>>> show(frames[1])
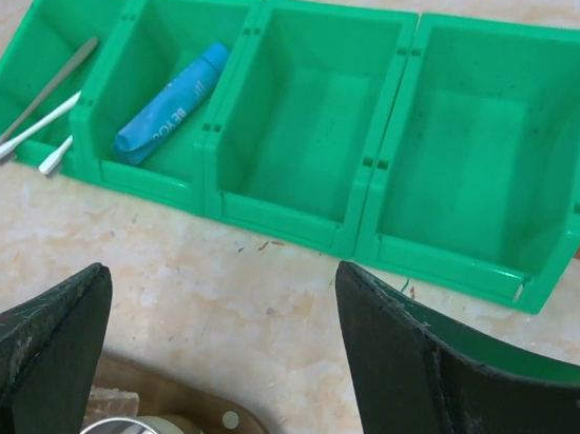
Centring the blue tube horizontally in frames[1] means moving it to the right.
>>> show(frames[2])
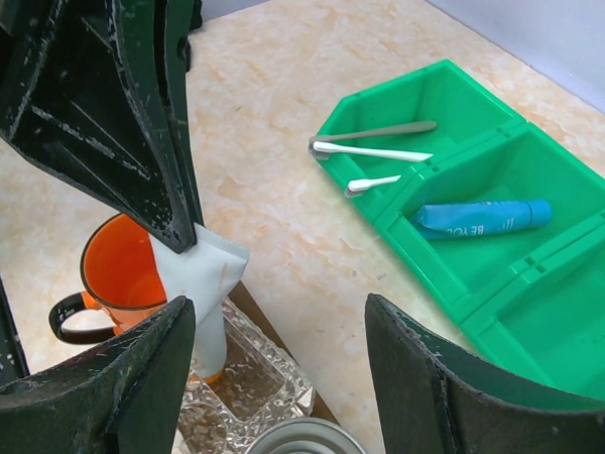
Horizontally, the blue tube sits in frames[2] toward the right.
